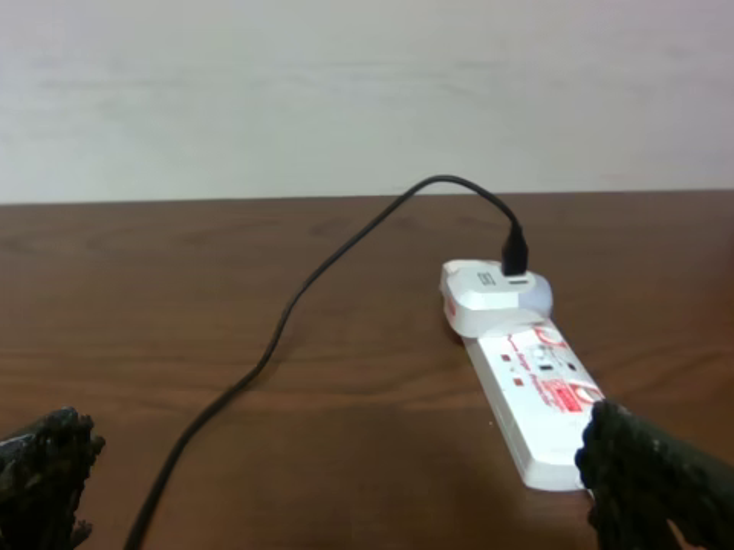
Aligning the TCP with the white block located at (497, 287) requires a shift to the right.
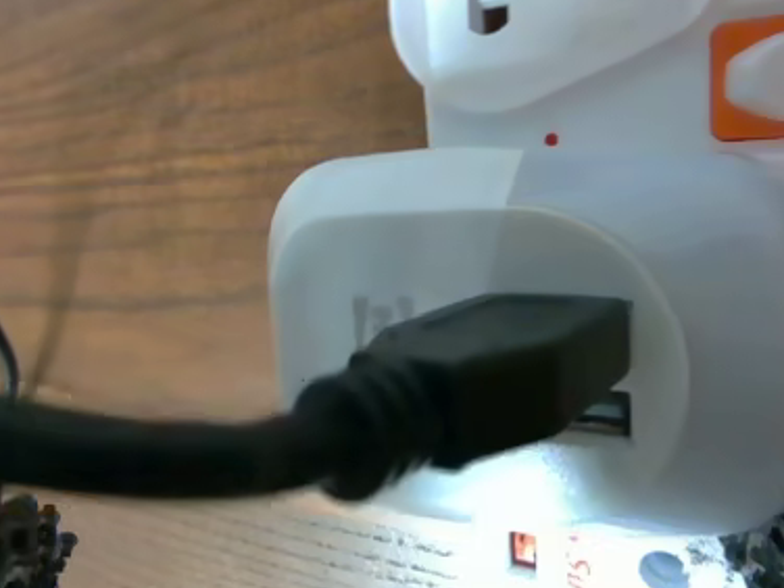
Aligning the TCP with the white adapter located at (539, 228) requires a shift to the right.
